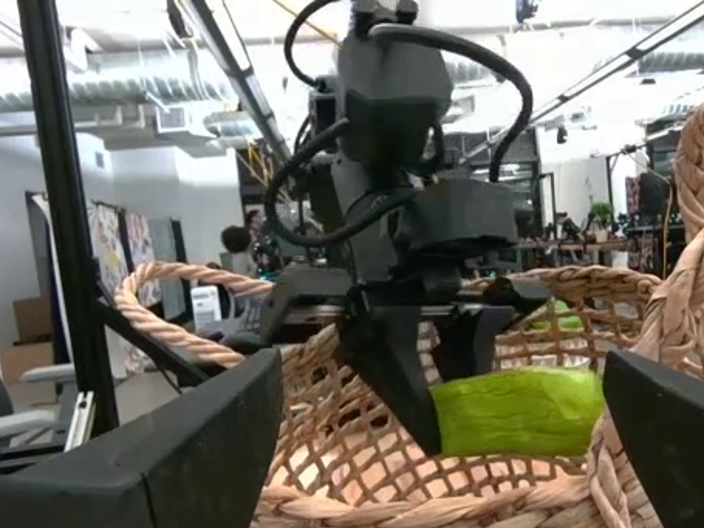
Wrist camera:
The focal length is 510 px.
Measured along the approach axis, the fingertips are short of the basket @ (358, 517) by 2.2 cm.
Aiming the tool tip at the green fruit @ (523, 411) without moving forward requires 4.1 cm right and 7.5 cm down.
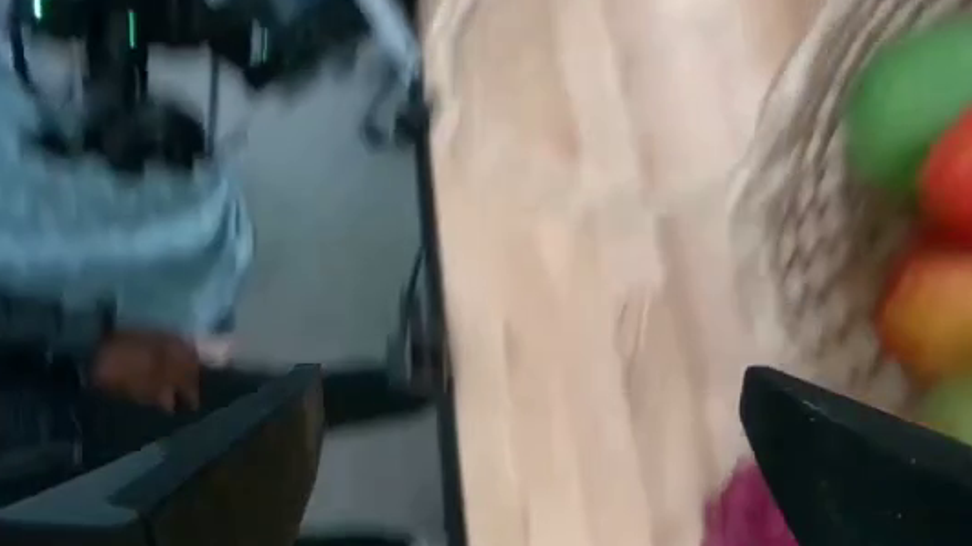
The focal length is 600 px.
Measured along the approach axis, the fingertips are short of the green fruit @ (936, 70) by 19.3 cm.
Aiming the tool tip at the green fruit @ (936, 70) without moving forward requires 19.6 cm right and 5.4 cm up.
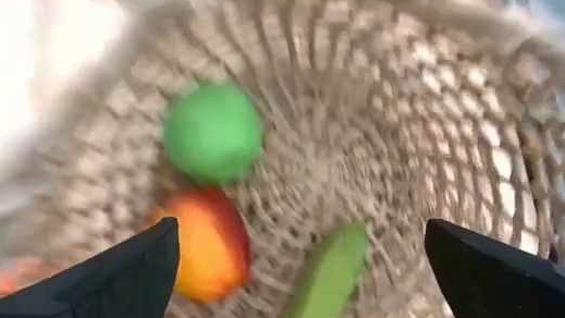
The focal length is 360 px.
Measured along the approach axis, the fingertips are short of the green fruit @ (213, 130) by 15.9 cm.
